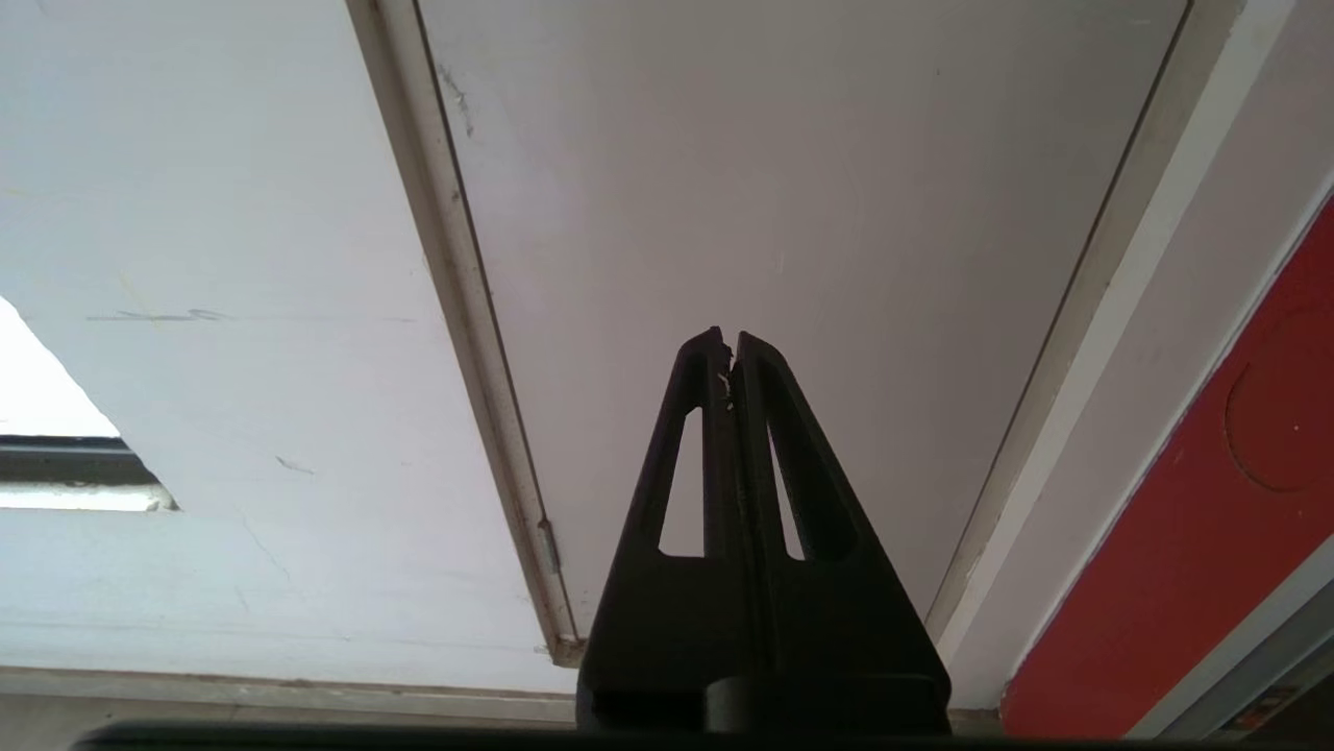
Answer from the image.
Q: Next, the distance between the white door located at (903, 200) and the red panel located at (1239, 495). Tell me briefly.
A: About 36.2 cm.
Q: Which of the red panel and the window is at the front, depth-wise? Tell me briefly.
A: Should be the red panel.
